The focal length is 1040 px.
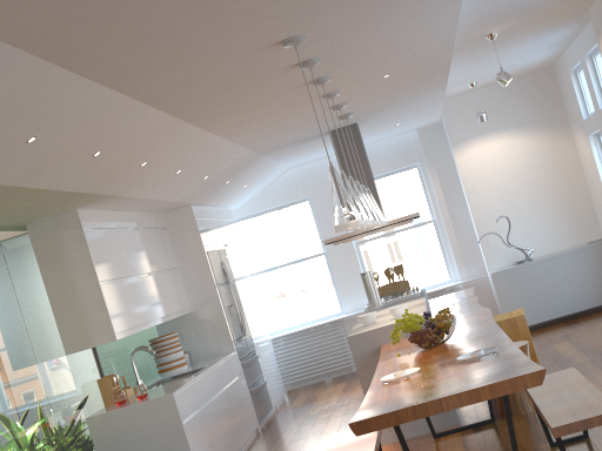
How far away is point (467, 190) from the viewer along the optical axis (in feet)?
38.2

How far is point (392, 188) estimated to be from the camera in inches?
490

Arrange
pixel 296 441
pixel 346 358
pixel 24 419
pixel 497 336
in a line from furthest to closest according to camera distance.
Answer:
pixel 346 358, pixel 296 441, pixel 24 419, pixel 497 336

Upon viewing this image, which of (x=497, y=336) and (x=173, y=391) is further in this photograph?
(x=173, y=391)

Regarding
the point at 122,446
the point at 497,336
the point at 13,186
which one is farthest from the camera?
the point at 122,446

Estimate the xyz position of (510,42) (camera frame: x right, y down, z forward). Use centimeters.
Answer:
(177, -154, 888)

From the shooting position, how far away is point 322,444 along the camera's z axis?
8.21m

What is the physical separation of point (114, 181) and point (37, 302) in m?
1.07

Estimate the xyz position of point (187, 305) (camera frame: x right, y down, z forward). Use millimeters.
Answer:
(-1063, 758, 9772)

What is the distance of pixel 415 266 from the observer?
12369 millimetres

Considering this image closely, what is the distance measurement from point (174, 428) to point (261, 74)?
2.80 m

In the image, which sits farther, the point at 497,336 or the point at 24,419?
the point at 24,419

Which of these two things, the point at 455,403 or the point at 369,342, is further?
the point at 369,342

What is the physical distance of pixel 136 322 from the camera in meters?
8.05

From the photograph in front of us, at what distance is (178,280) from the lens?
972cm

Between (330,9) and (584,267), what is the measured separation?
23.0ft

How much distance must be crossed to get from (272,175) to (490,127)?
8.17ft

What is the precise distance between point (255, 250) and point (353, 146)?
328cm

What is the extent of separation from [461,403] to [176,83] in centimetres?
227

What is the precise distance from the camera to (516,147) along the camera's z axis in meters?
11.6

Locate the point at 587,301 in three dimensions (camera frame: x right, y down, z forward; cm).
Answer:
(307, 81, 1109)

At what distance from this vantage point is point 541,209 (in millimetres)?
11561

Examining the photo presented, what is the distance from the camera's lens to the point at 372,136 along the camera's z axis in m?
11.4
